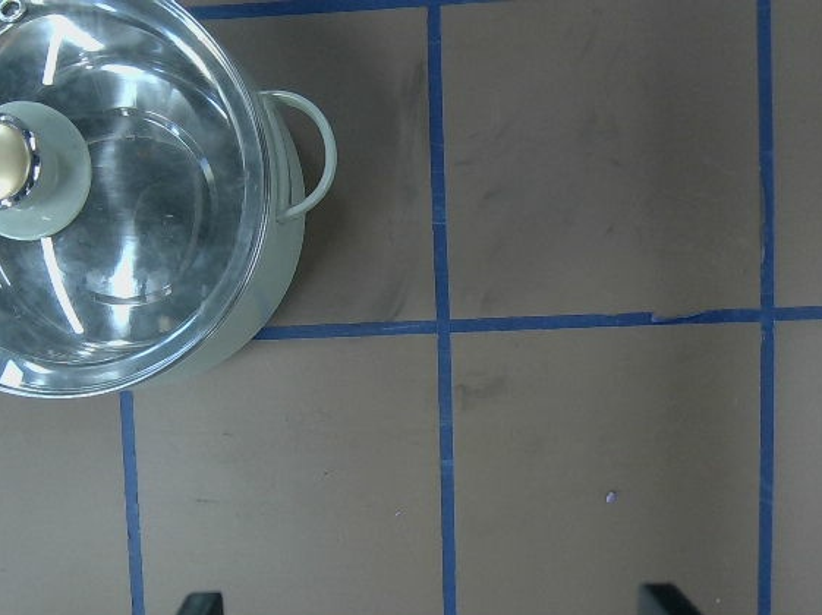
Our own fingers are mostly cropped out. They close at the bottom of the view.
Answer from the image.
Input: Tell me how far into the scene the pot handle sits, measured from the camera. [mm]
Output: ~377 mm
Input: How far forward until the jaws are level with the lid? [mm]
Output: ~263 mm
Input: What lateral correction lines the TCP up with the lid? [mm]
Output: Left: 225 mm
